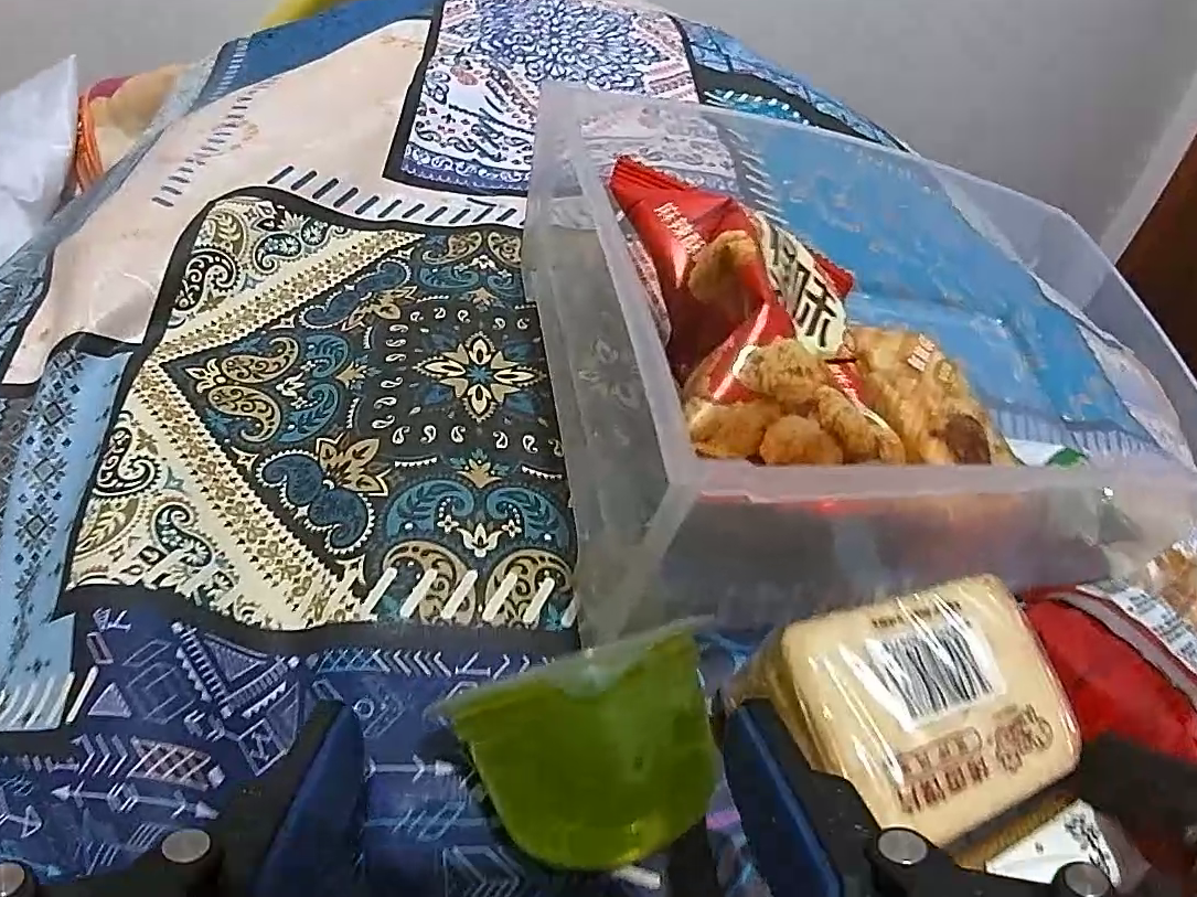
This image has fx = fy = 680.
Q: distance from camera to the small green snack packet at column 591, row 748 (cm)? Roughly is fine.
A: 11 cm
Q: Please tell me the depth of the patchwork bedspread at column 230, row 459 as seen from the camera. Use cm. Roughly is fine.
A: 18 cm
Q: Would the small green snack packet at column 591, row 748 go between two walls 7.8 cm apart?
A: Yes
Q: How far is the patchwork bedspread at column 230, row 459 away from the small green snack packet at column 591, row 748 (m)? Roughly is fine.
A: 0.14 m
